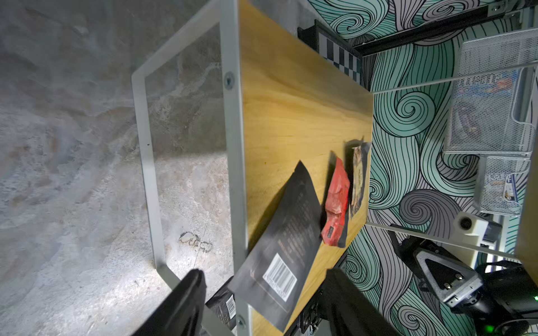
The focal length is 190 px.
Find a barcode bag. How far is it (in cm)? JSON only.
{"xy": [268, 282], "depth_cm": 11.4}
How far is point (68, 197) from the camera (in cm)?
16.3
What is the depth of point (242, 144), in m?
0.094
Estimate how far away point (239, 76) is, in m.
0.088
